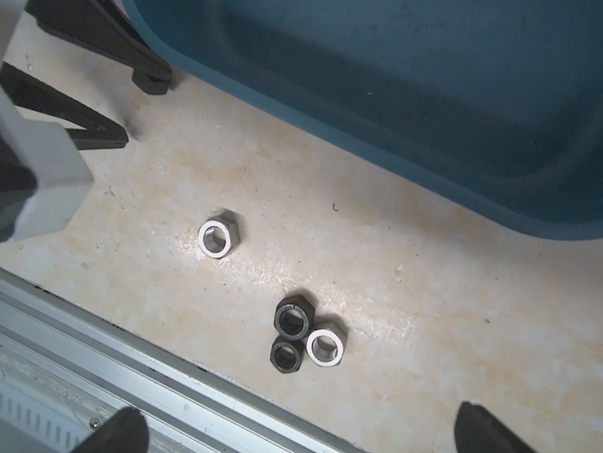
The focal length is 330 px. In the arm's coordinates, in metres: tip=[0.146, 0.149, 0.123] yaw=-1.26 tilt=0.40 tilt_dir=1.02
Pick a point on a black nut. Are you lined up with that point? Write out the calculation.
Black nut: at (294, 317)
Where the gripper would land: (354, 279)
Gap right in the picture ≈ -0.039 m
Gap up in the picture ≈ -0.026 m
Picture right, in the arm's axes = (cos(yaw), sin(yaw)) = (cos(-1.26), sin(-1.26)) = (0.306, -0.952)
Picture up, in the arm's axes = (-sin(yaw), cos(yaw)) = (0.952, 0.306)
Move = gap right × picture right + gap up × picture up = -0.039 × (0.306, -0.952) + (-0.026) × (0.952, 0.306) = (-0.037, 0.029) m
Goal = tip + move = (0.146, 0.149) + (-0.037, 0.029) = (0.109, 0.178) m
Length of the move = √((-0.037)² + 0.029²) = 0.047 m
Lined up (within 0.02 m)? 0.047 ≥ 0.02, so no
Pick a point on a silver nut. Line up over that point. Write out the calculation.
Silver nut: at (326, 341)
Where the gripper would land: (354, 279)
Gap right in the picture ≈ -0.017 m
Gap up in the picture ≈ -0.041 m
Picture right, in the arm's axes = (cos(yaw), sin(yaw)) = (cos(-1.26), sin(-1.26)) = (0.306, -0.952)
Picture up, in the arm's axes = (-sin(yaw), cos(yaw)) = (0.952, 0.306)
Move = gap right × picture right + gap up × picture up = -0.017 × (0.306, -0.952) + (-0.041) × (0.952, 0.306) = (-0.044, 0.004) m
Goal = tip + move = (0.146, 0.149) + (-0.044, 0.004) = (0.102, 0.153) m
Length of the move = √((-0.044)² + 0.004²) = 0.044 m
Already lined up (within 0.02 m)? 0.044 ≥ 0.02, so no
